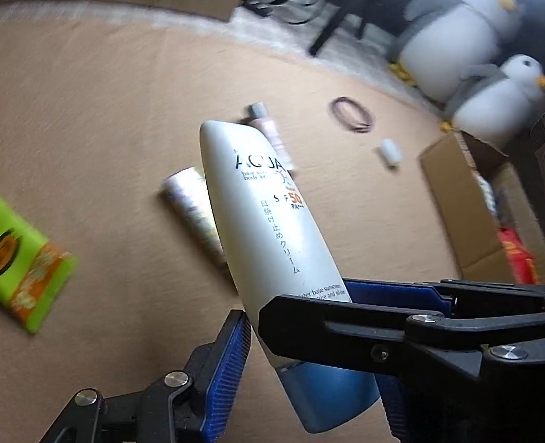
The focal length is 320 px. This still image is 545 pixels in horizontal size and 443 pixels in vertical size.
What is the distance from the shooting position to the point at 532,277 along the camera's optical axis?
9.87 inches

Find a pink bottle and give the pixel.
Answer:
(268,128)

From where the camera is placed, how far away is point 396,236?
0.274m

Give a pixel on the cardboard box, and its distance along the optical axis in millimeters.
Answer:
(472,203), 278 millimeters

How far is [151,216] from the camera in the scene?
7.37 inches

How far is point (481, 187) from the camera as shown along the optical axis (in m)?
0.271

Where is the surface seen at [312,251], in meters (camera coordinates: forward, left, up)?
(0.117, -0.015, -0.011)

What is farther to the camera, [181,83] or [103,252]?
[181,83]

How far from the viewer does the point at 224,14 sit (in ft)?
1.043

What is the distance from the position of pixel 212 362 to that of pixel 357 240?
19.0cm

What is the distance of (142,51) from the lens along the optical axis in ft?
0.810

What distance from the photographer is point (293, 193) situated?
13.2 cm

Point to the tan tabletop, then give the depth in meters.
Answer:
(76, 100), 0.197 meters

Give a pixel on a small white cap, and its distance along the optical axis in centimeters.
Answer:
(387, 151), 31.6 centimeters

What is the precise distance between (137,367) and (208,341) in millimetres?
44

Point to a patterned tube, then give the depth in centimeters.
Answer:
[192,207], 19.1 centimeters

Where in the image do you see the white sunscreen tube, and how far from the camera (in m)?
[256,218], 0.117 m

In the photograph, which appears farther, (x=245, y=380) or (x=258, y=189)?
(x=245, y=380)

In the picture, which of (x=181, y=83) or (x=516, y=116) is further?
(x=516, y=116)

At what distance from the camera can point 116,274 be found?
6.40 inches

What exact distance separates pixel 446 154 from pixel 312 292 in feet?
0.953

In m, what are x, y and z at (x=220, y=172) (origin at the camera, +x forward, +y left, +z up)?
(0.126, 0.021, 0.020)

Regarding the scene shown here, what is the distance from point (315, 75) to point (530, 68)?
33.0 cm
